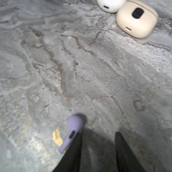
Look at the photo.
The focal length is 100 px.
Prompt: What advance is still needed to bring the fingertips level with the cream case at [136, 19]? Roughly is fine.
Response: Around 8 cm.

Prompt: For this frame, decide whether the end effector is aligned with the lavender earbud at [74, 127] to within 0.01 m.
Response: Nope.

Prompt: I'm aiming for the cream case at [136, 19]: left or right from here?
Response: Right.

